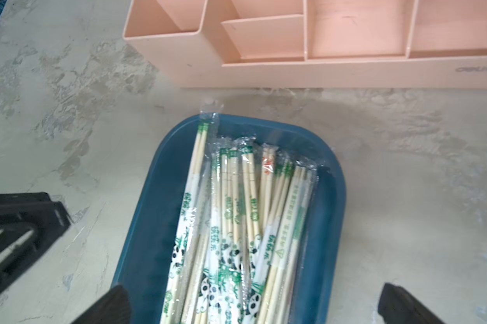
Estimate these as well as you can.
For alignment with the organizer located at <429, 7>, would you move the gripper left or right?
Right.
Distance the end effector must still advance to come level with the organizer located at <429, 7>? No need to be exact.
About 20 cm.
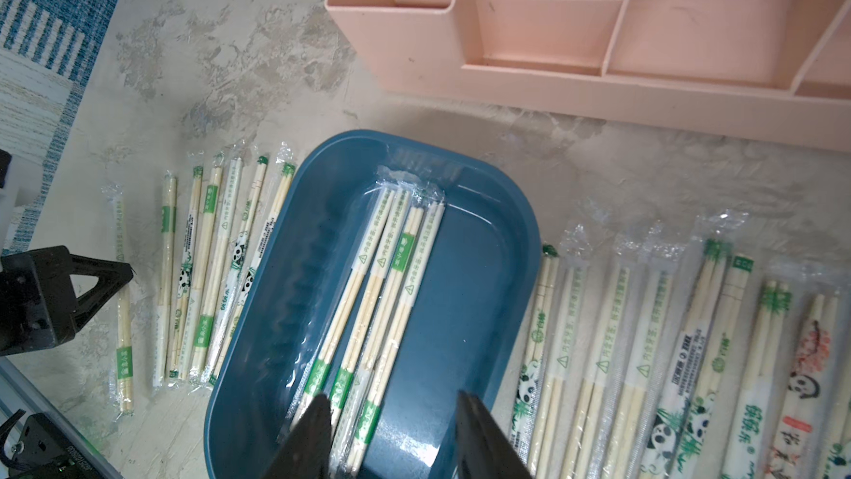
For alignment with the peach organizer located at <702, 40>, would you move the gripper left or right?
Right.
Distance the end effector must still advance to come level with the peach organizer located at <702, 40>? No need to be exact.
About 15 cm.
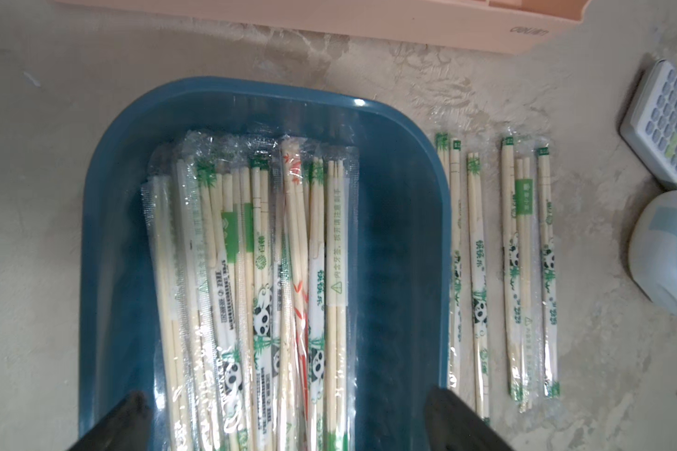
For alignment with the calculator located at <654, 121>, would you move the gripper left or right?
Right.
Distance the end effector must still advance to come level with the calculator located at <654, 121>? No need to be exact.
About 22 cm.
